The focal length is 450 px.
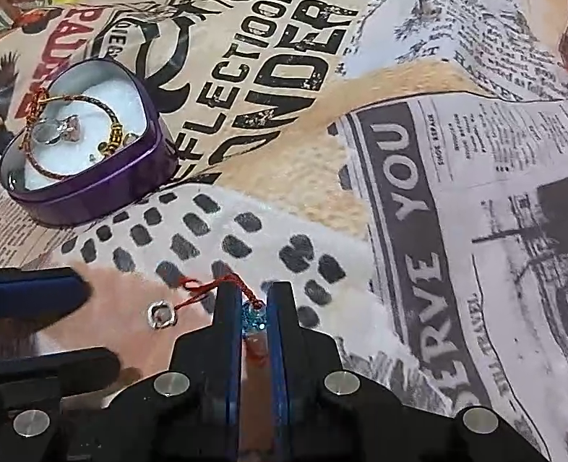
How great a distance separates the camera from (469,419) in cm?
7.1

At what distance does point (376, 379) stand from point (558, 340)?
0.256 ft

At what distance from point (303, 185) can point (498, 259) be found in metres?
0.087

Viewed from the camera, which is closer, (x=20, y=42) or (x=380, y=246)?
(x=380, y=246)

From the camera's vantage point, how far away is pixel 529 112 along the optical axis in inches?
8.16

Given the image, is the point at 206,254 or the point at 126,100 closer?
the point at 206,254

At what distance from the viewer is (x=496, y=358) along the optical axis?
0.149m

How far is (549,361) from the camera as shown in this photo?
0.476 feet

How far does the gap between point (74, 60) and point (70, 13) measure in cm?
7.2

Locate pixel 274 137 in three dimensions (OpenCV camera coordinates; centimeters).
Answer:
(-0.4, -4.5, 21.2)

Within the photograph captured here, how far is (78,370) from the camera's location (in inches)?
4.85

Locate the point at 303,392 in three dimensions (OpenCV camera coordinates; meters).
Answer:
(0.004, 0.031, 0.082)

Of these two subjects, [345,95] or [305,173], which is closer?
[305,173]

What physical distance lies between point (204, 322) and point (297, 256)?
0.041 m

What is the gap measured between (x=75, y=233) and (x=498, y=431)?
0.220 m

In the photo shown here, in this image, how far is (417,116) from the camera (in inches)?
7.28

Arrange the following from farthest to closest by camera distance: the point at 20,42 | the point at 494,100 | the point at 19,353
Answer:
the point at 20,42
the point at 494,100
the point at 19,353

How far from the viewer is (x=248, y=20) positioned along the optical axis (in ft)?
0.903

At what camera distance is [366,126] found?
0.597 ft

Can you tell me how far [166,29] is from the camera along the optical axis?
0.983 feet

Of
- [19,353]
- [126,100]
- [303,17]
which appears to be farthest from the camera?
[303,17]

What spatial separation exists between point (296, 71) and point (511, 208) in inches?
5.68

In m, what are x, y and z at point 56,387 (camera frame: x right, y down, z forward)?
(-0.066, 0.049, 0.115)
